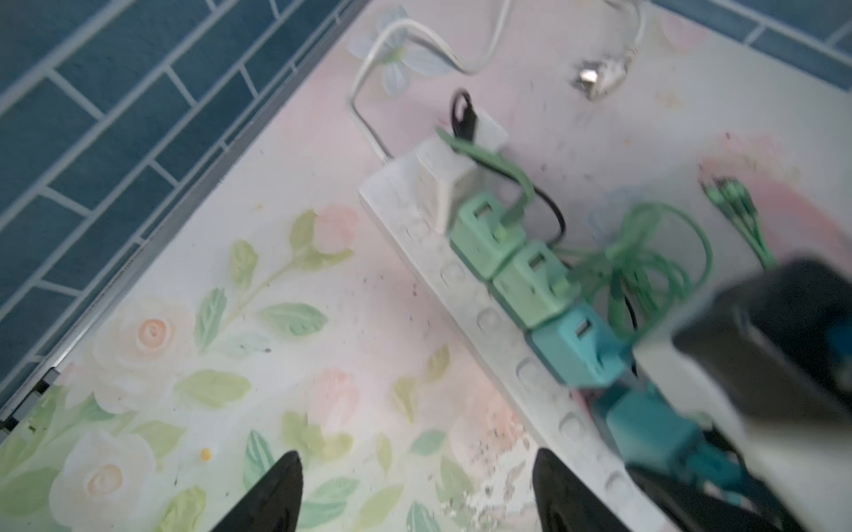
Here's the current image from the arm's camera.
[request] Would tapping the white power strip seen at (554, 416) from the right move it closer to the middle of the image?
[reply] yes
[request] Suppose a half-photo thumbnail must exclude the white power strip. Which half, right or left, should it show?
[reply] left
